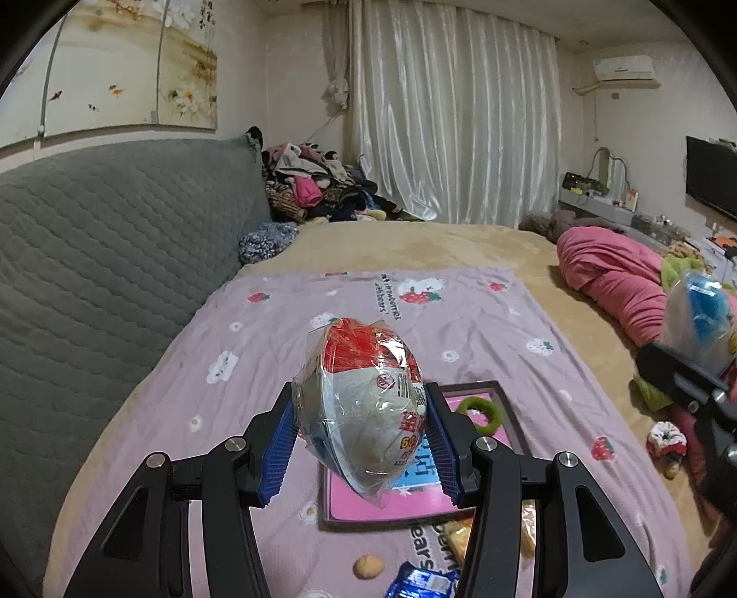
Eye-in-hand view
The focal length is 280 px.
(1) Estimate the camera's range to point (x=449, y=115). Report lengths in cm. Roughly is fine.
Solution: 198 centimeters.
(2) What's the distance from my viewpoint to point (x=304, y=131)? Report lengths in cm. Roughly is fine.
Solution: 213 centimeters.
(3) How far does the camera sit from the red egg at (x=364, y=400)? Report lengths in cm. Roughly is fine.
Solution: 9 centimeters.
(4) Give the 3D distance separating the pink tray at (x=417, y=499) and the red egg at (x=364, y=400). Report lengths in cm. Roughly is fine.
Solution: 34 centimeters.
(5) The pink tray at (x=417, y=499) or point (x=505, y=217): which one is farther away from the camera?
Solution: Point (x=505, y=217).
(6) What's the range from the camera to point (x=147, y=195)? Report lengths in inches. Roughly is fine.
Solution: 23 inches.
